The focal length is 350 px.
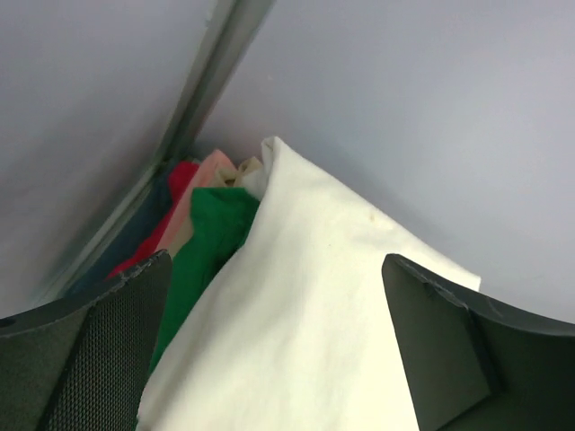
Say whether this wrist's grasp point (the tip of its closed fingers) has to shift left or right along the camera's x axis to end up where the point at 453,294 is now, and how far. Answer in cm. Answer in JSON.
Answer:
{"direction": "right", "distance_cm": 4.9}

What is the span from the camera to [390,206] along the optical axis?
0.35 meters

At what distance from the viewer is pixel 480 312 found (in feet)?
0.28

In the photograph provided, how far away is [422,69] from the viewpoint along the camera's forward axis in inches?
8.95

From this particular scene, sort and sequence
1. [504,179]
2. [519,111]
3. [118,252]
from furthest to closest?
[118,252]
[504,179]
[519,111]

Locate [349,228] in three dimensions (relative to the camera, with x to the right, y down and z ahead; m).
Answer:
(0.042, 0.008, 0.243)

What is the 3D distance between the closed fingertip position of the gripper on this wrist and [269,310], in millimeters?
63

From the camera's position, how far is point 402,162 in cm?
29.9

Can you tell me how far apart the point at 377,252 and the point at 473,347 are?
0.17 m

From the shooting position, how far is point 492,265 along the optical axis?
36.0 cm

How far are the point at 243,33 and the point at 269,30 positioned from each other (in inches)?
0.77

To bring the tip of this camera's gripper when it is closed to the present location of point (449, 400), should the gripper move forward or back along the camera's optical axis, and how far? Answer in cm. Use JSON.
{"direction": "back", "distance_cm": 5.6}

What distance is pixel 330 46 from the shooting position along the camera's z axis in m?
0.24

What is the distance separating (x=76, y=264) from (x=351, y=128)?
0.27 m

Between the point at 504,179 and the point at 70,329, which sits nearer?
the point at 70,329

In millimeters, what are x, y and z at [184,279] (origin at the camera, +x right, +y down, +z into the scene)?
(-64, 38, 216)

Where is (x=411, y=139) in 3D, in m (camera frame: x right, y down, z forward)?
(0.096, -0.061, 0.276)

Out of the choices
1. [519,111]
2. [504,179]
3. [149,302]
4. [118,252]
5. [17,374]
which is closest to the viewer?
[17,374]

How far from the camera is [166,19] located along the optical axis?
0.543 feet

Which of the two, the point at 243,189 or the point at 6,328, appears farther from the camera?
the point at 243,189

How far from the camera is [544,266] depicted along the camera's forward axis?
331 millimetres

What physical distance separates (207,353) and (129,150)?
15.9 cm

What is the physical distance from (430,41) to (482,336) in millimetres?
193

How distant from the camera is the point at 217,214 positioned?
234 mm

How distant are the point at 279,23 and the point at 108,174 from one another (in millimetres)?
160

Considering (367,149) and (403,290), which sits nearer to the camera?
(403,290)

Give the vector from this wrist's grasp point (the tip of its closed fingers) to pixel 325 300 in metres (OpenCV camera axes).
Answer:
(0.027, 0.034, 0.074)
